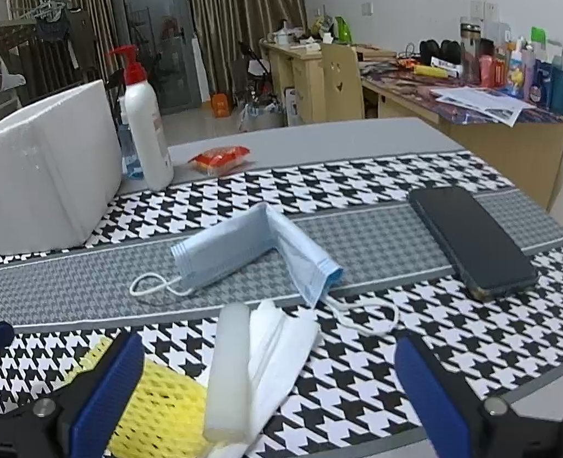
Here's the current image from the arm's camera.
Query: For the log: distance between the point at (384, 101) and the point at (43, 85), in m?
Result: 3.96 m.
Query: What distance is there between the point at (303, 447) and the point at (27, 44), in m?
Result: 4.53 m.
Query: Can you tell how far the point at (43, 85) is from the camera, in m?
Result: 2.99 m.
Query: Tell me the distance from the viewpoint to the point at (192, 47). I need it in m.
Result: 3.41 m.
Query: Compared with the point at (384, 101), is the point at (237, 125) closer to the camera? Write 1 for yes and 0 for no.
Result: 0
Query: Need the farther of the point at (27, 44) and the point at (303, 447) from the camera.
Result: The point at (27, 44).
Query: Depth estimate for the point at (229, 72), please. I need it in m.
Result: 3.46 m.
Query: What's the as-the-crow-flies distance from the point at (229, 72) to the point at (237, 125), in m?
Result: 0.90 m.
